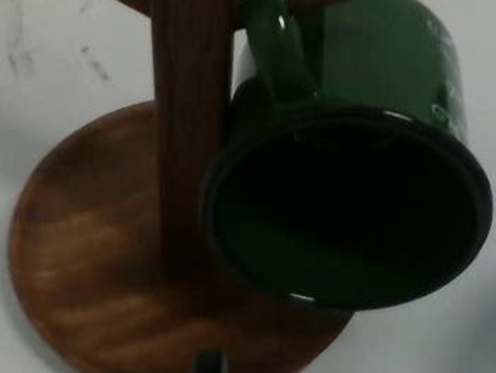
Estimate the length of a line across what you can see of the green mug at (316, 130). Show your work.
True size ≈ 8.1 cm
Opposite edges: (229, 112), (477, 163)
Apparent size = sqrt((477 - 229)^2 + (163 - 112)^2) = 253 px
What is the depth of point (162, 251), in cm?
34.5
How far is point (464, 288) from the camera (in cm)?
37.1
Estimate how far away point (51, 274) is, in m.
0.340
